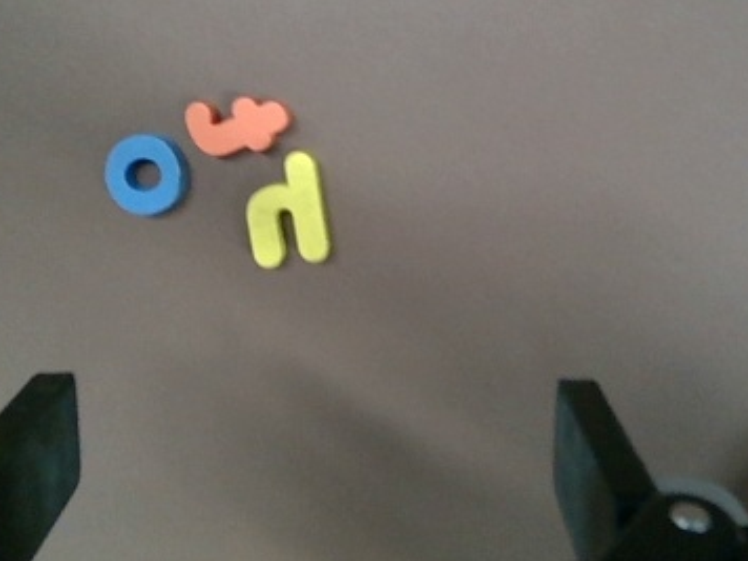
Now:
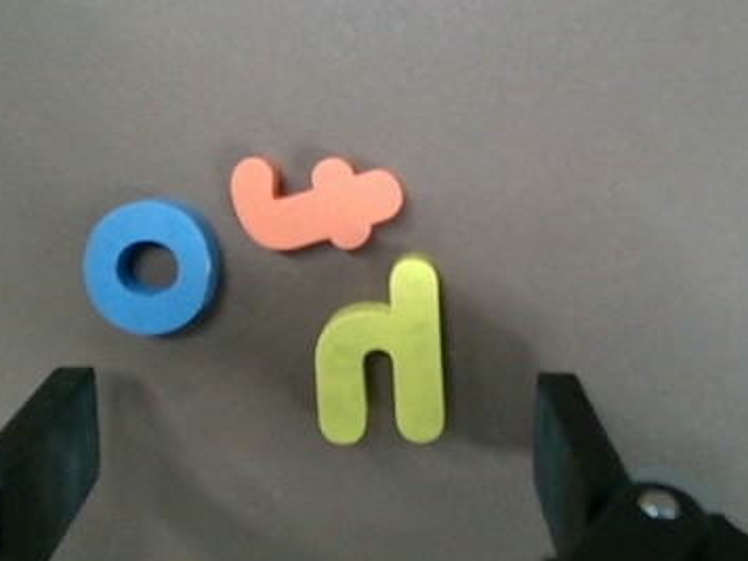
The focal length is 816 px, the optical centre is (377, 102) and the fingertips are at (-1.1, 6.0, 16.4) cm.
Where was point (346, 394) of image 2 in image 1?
[268, 238]
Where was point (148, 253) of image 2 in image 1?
[142, 166]
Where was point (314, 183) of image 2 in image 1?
[233, 113]
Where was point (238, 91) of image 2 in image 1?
[186, 63]
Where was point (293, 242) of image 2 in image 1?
[226, 150]
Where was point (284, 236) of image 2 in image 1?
[220, 147]
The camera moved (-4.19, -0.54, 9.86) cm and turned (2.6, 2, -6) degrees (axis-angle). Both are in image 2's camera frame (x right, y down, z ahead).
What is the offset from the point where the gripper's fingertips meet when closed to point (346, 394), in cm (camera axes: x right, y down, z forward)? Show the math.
In image 1: (268, 238)
Lens distortion: small
Corrected for the turn = (268, 238) rotated by (-2.6, -2, 6) degrees = (222, 263)
Shift in y = 263 - 394 = -131 px
Pixels from centre = 263 - 102 = 161 px
Depth = (focal length · move down - pixels from centre · move ahead) / shift = (816 · (-0.54) - 161 · 9.86) / (-131) = (-440.64 - 1587.46) / (-131) = -2028.1 / (-131) = 15.5 cm
Right of the camera = (x - centre x) · depth / focal length = (346 - 377) · 15.5 / 816 = -0.6 cm
Down from the camera = (y - centre y) · depth / focal length = (394 - 102) · 15.5 / 816 = 5.5 cm
From the fingertips = (right, down, depth) - fingertips = (-0.6, 5.5, 15.5) - (-1.1, 6.0, 16.4) = (0.5, -0.5, -0.9) cm
If I closed now, would that point be between the fingertips? yes
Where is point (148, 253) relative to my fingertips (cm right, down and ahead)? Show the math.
In image 1: (142, 166)
Lens distortion: small
Corrected for the turn = (142, 166) rotated by (-2.6, -2, 6) degrees = (102, 177)
Shift in y = 177 - 253 = -76 px
Pixels from centre = 177 - 102 = 75 px
Depth = (focal length · move down - pixels from centre · move ahead) / shift = (816 · (-0.54) - 75 · 9.86) / (-76) = (-440.64 - 739.5) / (-76) = -1180.14 / (-76) = 15.5 cm
Right of the camera = (x - centre x) · depth / focal length = (148 - 377) · 15.5 / 816 = -4.3 cm
Down from the camera = (y - centre y) · depth / focal length = (253 - 102) · 15.5 / 816 = 2.9 cm
From the fingertips = (right, down, depth) - fingertips = (-4.3, 2.9, 15.5) - (-1.1, 6.0, 16.4) = (-3.2, -3.1, -0.9) cm
If I closed now, would that point be between the fingertips? no
